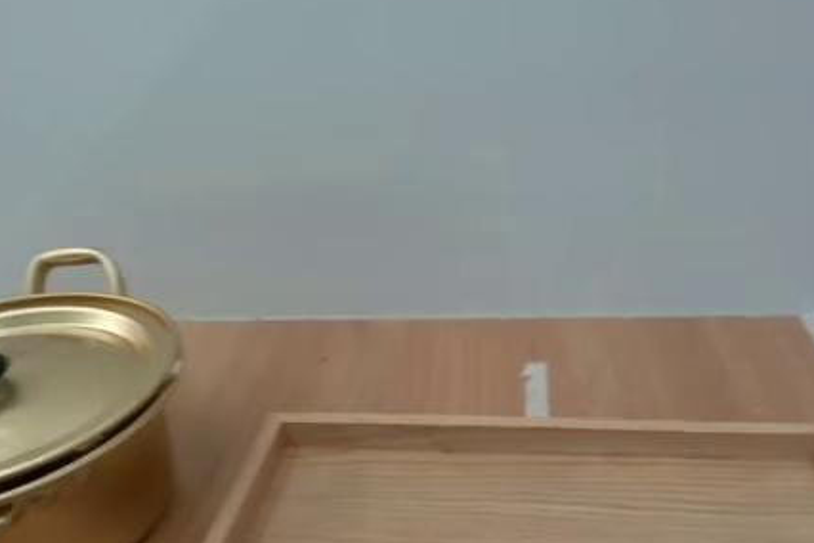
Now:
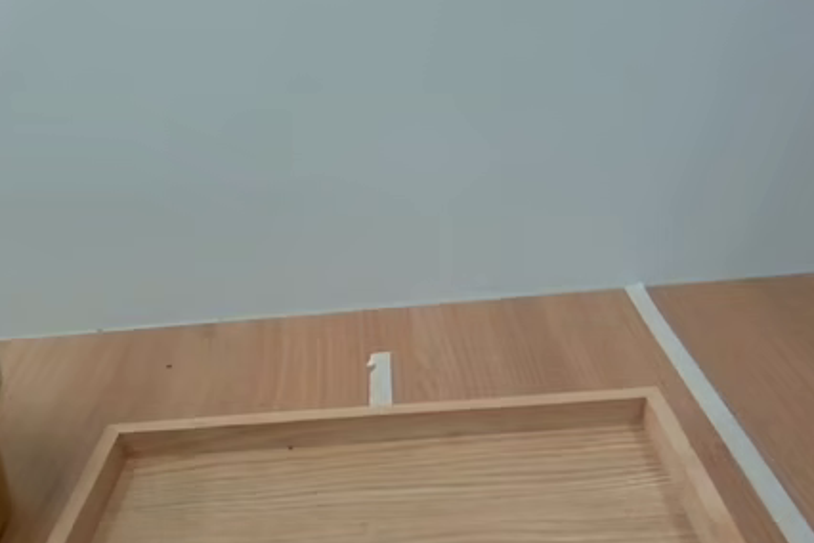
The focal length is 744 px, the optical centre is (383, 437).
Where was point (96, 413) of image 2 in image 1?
[253, 400]
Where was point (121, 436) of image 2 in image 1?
[284, 425]
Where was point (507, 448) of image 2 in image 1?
[674, 473]
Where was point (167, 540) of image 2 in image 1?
[326, 531]
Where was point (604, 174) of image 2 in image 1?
[791, 195]
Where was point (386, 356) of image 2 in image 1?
[542, 367]
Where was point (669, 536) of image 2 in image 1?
out of view
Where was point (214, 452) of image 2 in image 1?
[372, 449]
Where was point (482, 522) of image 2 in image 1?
out of view
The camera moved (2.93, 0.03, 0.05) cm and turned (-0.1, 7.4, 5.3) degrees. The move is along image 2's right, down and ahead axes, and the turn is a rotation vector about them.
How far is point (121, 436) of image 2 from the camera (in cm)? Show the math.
In image 1: (284, 425)
Lens distortion: small
Corrected for the turn = (284, 425) rotated by (0.1, -7.4, -5.3) degrees = (183, 437)
Shift in x = 183 - 121 = 62 px
Pixels from centre = 183 - 383 = -200 px
Depth = (focal length · move right - pixels from centre · move ahead) / shift = (744 · 2.93 - (-200) · 0.05) / 62 = (2179.92 - (-10)) / 62 = 2189.92 / 62 = 35.3 cm
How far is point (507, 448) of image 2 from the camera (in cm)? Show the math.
In image 1: (674, 473)
Lens distortion: small
Corrected for the turn = (674, 473) rotated by (0.1, -7.4, -5.3) degrees = (570, 449)
Shift in x = 570 - 507 = 63 px
Pixels from centre = 570 - 383 = 187 px
Depth = (focal length · move right - pixels from centre · move ahead) / shift = (744 · 2.93 - 187 · 0.05) / 63 = (2179.92 - 9.35) / 63 = 2170.57 / 63 = 34.5 cm
